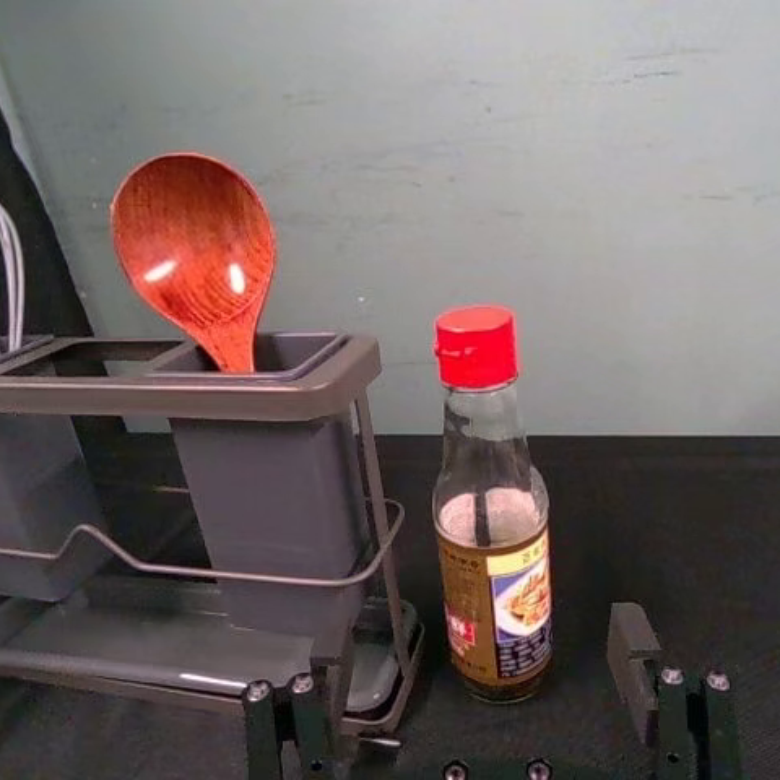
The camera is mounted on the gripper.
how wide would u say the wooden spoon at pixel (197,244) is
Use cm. 6.9 centimetres
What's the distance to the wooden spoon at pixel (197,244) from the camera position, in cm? 25.9 centimetres
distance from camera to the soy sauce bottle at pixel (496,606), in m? 0.260 metres
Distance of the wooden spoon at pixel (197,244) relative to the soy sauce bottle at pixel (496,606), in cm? 19.1 centimetres
